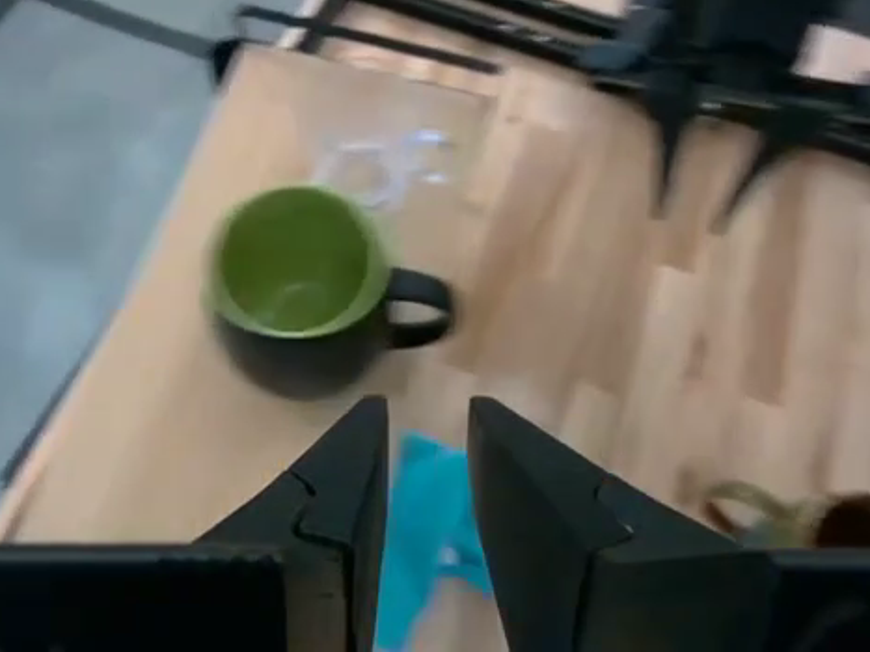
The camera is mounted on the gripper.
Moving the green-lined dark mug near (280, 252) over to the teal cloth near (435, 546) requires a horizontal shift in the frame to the right.
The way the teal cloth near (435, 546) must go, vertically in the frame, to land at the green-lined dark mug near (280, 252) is up.
